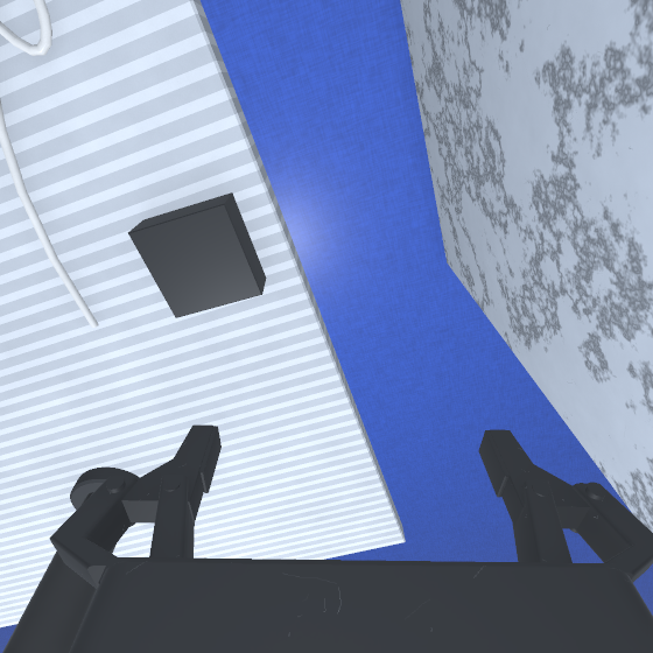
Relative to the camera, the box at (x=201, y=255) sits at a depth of 31 cm.
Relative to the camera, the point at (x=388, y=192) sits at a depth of 117 cm.
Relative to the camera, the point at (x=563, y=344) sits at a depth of 60 cm.
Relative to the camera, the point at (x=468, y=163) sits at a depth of 80 cm.
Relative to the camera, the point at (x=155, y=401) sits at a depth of 44 cm.
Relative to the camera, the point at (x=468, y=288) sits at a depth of 110 cm.
